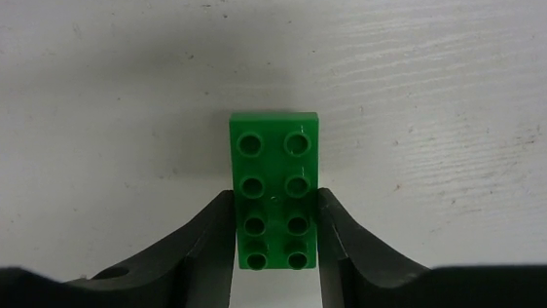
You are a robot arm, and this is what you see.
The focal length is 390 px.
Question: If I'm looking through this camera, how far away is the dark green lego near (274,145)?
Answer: 13.4 cm.

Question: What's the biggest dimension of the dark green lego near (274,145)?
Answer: It's about 6.2 cm long.

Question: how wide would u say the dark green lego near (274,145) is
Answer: I'd say 3.0 cm.

